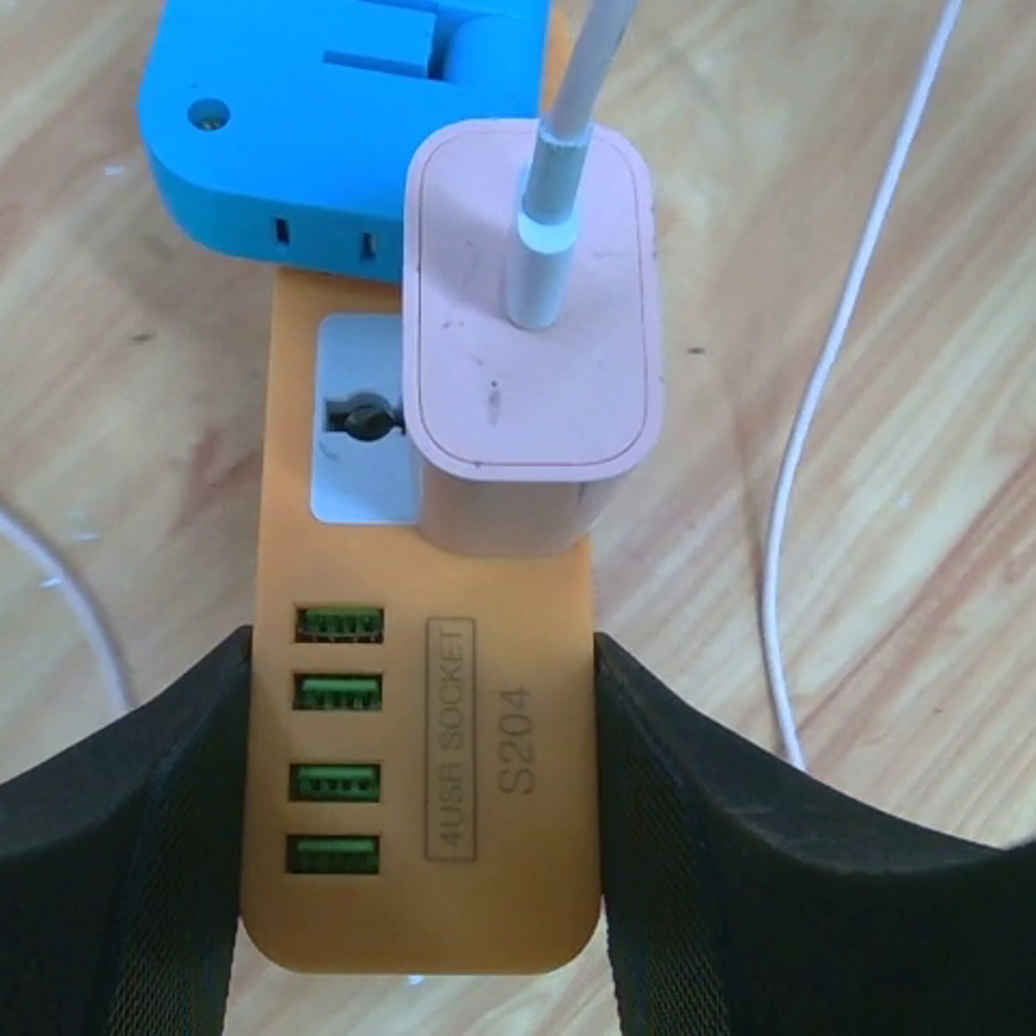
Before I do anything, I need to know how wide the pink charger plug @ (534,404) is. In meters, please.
0.027
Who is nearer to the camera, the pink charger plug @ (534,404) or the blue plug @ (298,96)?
pink charger plug
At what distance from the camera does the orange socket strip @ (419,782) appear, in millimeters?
124
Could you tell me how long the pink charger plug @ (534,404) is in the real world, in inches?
2.0
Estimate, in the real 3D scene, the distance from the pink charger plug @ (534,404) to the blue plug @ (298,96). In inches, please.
2.6
